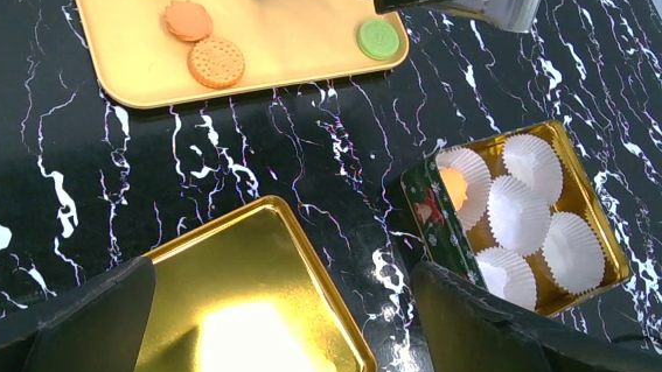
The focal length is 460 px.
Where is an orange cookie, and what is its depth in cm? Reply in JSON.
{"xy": [214, 58], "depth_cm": 39.6}
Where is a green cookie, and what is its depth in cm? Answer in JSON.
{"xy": [377, 37], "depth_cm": 46.2}
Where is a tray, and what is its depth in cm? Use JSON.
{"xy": [256, 352], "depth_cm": 35.3}
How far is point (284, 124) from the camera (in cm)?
41.6
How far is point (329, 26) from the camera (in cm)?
45.7
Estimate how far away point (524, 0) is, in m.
0.27
